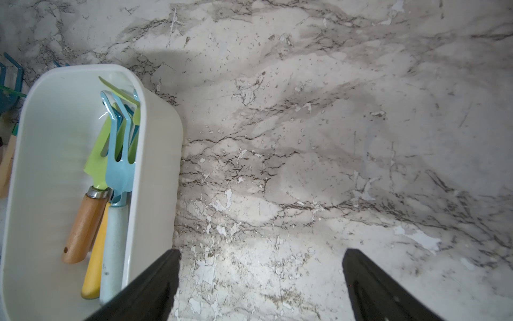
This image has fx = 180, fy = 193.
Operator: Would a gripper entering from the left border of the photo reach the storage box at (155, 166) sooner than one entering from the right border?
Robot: Yes.
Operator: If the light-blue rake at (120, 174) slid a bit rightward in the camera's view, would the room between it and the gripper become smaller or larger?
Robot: Smaller.
